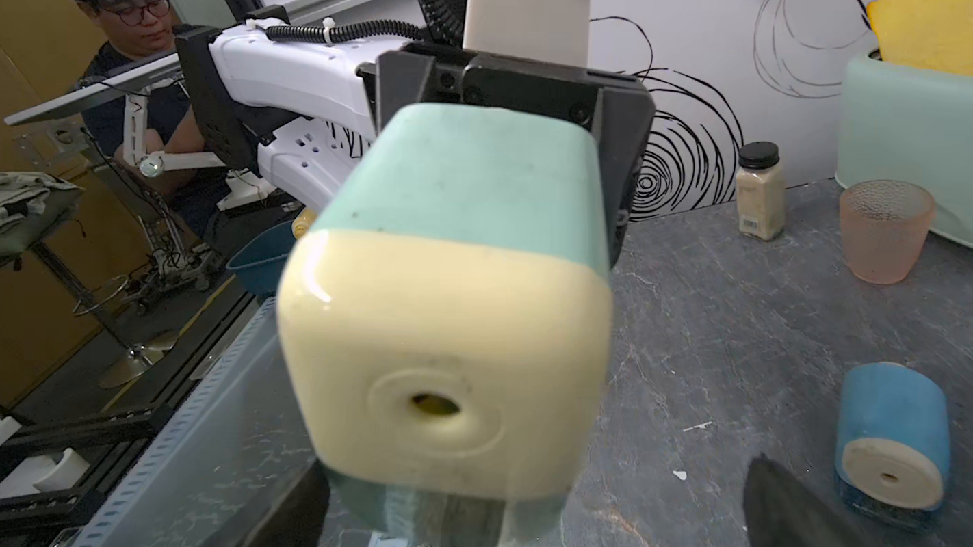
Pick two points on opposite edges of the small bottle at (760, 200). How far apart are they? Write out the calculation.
Physical size: about 11.0 cm
Edges: (760, 141), (760, 238)
Size in the image = 238 - 141 = 97 px
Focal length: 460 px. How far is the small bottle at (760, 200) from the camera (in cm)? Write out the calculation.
Depth = focal length * physical size / size in the image = 460 * 11.0 / 97 = 52.2 cm
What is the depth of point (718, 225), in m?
0.62
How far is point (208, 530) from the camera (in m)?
0.46
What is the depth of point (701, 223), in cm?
63.4
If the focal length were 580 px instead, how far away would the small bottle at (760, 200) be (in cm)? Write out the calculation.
Depth = focal length * physical size / size in the image = 580 * 11.0 / 97 = 65.8 cm
